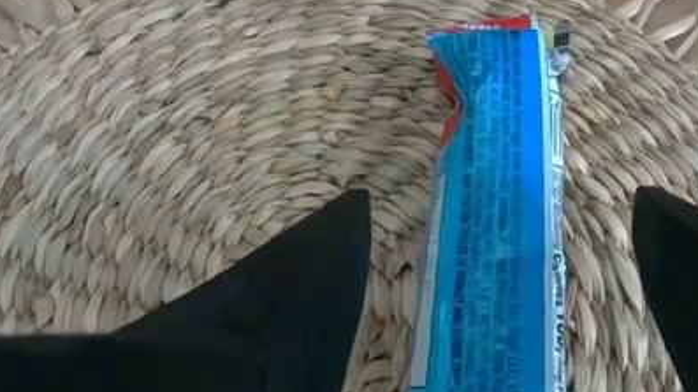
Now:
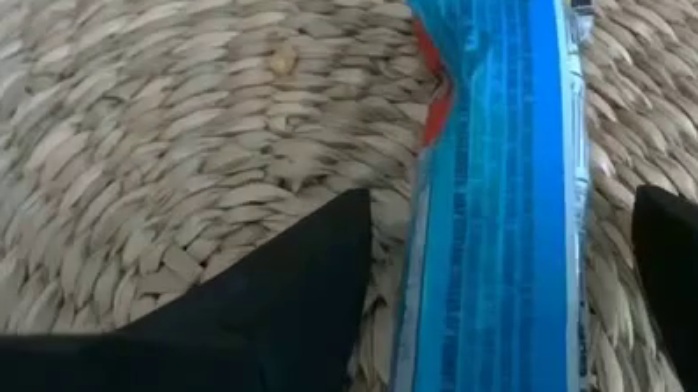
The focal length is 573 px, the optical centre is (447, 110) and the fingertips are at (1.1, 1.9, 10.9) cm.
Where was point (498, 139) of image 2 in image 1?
[495, 135]
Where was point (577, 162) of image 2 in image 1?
[553, 153]
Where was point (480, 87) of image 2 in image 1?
[483, 99]
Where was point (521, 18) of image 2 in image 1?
[513, 51]
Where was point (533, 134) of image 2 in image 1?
[521, 132]
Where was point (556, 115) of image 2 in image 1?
[538, 120]
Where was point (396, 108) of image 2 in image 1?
[420, 125]
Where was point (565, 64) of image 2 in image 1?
[545, 84]
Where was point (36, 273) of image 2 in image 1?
[148, 245]
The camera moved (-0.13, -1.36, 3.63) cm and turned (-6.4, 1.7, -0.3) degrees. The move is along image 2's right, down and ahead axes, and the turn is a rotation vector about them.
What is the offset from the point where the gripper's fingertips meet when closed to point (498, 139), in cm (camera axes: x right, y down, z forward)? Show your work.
Same point in image 1: (495, 135)
Lens distortion: small
Corrected for the turn = (495, 135) rotated by (6.4, -1.7, 0.3) degrees = (478, 71)
Disparity in y = 71 - 139 = -68 px
Pixels from centre = 71 - 110 = -39 px
Depth = (focal length * move down - pixels from centre * move ahead) / disparity = (573 * (-1.36) - (-39) * 3.63) / (-68) = (-779.28 - (-141.57)) / (-68) = -637.71 / (-68) = 9.4 cm
Right of the camera = (x - centre x) * depth / focal length = (498 - 447) * 9.4 / 573 = 0.8 cm
Down from the camera = (y - centre y) * depth / focal length = (139 - 110) * 9.4 / 573 = 0.5 cm
From the fingertips = (right, down, depth) - fingertips = (0.8, 0.5, 9.4) - (1.1, 1.9, 10.9) = (-0.3, -1.4, -1.5) cm
Between the fingers? no
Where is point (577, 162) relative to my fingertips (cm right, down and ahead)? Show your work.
Same point in image 1: (553, 153)
Lens distortion: small
Corrected for the turn = (553, 153) rotated by (6.4, -1.7, 0.3) degrees = (535, 89)
Disparity in y = 89 - 162 = -73 px
Pixels from centre = 89 - 110 = -21 px
Depth = (focal length * move down - pixels from centre * move ahead) / disparity = (573 * (-1.36) - (-21) * 3.63) / (-73) = (-779.28 - (-76.23)) / (-73) = -703.05 / (-73) = 9.6 cm
Right of the camera = (x - centre x) * depth / focal length = (577 - 447) * 9.6 / 573 = 2.2 cm
Down from the camera = (y - centre y) * depth / focal length = (162 - 110) * 9.6 / 573 = 0.9 cm
From the fingertips = (right, down, depth) - fingertips = (2.2, 0.9, 9.6) - (1.1, 1.9, 10.9) = (1.1, -1.0, -1.3) cm
Between the fingers? maybe
